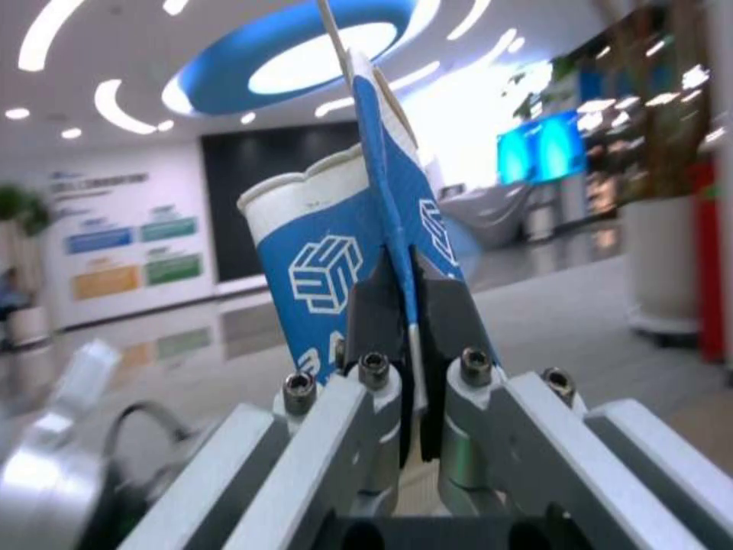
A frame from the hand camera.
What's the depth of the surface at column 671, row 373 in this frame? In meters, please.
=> 1.25 meters
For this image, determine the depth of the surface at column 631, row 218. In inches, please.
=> 63 inches
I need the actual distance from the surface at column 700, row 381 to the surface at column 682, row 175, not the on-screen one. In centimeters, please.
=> 74 centimeters
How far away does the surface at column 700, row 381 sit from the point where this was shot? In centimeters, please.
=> 116 centimeters
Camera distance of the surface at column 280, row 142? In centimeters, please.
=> 618 centimeters
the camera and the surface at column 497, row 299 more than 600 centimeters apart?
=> no
